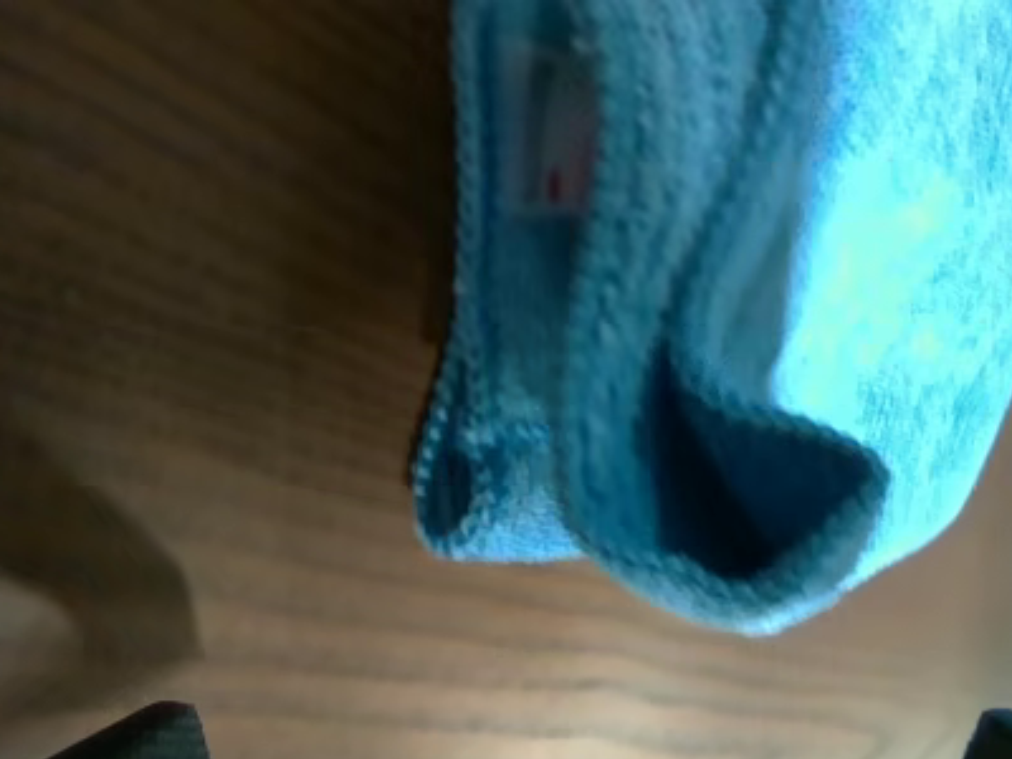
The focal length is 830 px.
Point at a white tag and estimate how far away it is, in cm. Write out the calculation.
Pixel: (550, 89)
Opposite edges: (547, 51), (547, 213)
Size in pixels = 213 - 51 = 162 px
Actual size ~ 1.8 cm
Distance = focal length * actual size / size in pixels = 830 * 1.8 / 162 = 9.2 cm
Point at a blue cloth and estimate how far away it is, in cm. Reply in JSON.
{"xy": [740, 342], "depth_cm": 10.7}
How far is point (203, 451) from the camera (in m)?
0.101
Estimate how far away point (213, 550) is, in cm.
10.6
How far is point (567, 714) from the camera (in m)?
0.172
